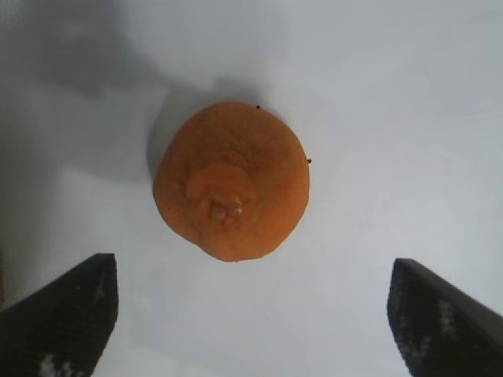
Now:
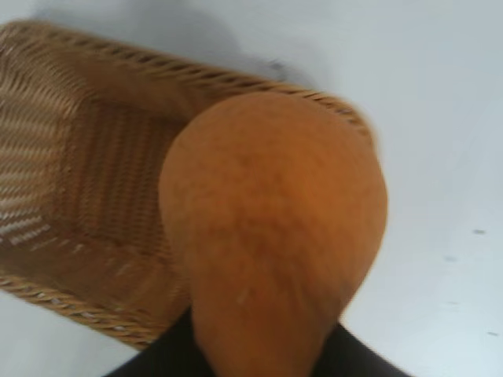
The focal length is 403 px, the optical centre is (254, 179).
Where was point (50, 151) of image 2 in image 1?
out of view
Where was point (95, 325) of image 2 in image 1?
out of view
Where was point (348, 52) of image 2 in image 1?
out of view
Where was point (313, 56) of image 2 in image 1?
out of view
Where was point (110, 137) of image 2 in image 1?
out of view
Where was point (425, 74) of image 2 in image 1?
out of view
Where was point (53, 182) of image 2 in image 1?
out of view
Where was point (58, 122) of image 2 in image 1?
out of view
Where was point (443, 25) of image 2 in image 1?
out of view
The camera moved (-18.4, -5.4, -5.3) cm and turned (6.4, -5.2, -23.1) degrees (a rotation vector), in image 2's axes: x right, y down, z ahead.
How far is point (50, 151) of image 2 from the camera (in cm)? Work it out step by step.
In image 1: out of view, so can't triangulate
Depth ~ 34.4 cm
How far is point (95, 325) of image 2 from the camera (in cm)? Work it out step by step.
In image 1: out of view, so can't triangulate
Depth ~ 26.6 cm
